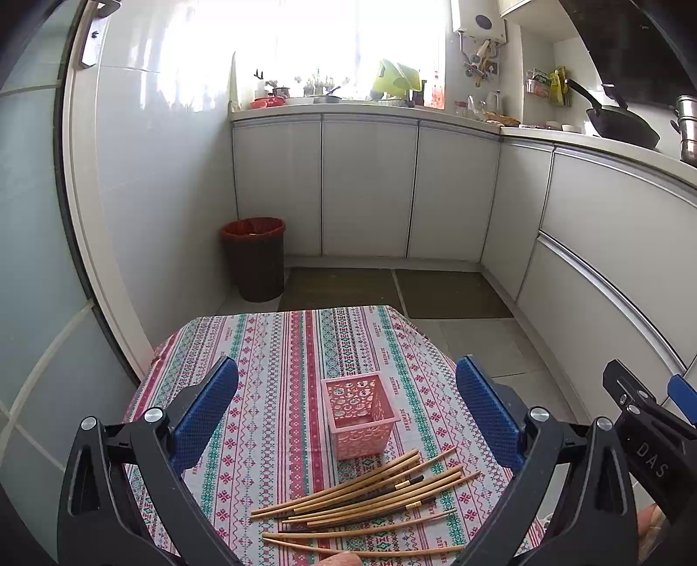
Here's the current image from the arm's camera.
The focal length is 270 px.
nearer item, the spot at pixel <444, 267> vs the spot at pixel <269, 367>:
the spot at pixel <269, 367>
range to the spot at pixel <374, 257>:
1273mm
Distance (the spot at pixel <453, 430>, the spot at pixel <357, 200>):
982mm
